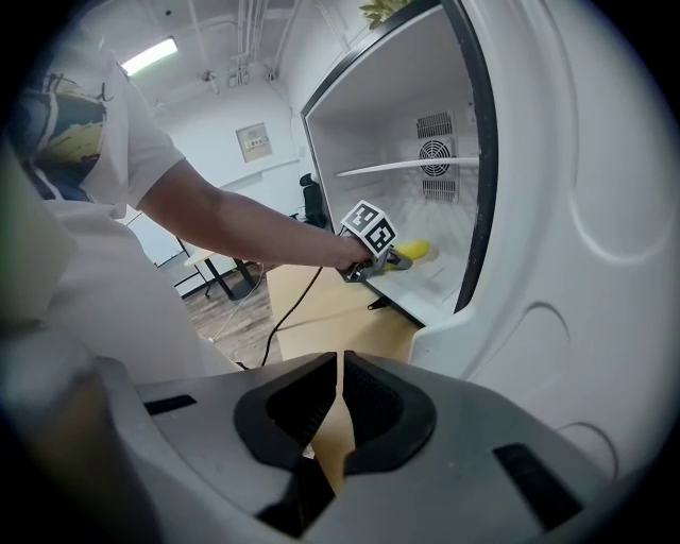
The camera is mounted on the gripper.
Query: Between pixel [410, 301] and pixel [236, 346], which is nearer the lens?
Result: pixel [410, 301]
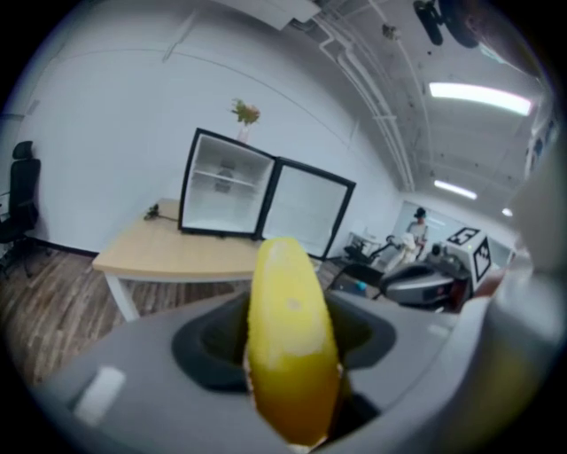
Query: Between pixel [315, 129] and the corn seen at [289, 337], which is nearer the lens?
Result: corn seen at [289, 337]
